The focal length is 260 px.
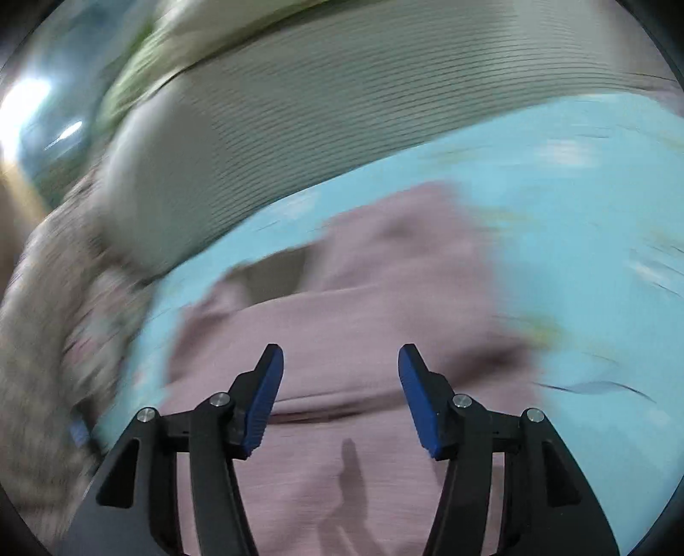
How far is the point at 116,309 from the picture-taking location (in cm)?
50.9

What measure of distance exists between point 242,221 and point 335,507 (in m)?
0.500

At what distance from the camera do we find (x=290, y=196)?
0.439 meters

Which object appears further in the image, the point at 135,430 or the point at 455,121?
the point at 455,121

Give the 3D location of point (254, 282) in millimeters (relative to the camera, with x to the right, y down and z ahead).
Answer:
(-123, -2, 365)

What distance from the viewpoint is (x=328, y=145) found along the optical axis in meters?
0.387

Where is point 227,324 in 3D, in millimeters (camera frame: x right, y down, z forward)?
(-151, 53, 327)

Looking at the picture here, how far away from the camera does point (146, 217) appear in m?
0.492

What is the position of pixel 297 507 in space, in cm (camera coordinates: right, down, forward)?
(-3.6, 18.6, 15.9)

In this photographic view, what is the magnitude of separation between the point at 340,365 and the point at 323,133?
34.8 centimetres

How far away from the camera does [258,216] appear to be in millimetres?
458

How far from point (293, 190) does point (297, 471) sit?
428mm

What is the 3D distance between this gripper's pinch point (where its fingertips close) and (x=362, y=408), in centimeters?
8.8

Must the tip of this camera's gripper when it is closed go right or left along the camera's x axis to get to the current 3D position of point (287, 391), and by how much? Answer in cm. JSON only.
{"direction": "left", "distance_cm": 5.0}

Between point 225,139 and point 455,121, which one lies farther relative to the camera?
point 225,139

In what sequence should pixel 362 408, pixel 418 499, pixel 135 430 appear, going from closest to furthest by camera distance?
pixel 135 430
pixel 418 499
pixel 362 408

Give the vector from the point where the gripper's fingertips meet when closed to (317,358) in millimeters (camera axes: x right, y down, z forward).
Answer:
(-22, 29, 99)

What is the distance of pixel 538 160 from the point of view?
8.62 inches

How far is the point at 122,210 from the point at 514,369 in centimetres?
78.3

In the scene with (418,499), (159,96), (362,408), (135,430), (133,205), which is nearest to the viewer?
(135,430)

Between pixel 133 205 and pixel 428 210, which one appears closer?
pixel 428 210

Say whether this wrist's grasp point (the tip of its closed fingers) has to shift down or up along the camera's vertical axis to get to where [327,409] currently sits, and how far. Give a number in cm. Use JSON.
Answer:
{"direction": "down", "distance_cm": 6.6}

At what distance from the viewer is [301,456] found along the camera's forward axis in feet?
0.618

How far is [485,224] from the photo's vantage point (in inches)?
8.88

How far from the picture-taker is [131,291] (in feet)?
1.824

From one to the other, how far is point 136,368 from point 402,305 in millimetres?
616

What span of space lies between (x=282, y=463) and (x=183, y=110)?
0.535 m
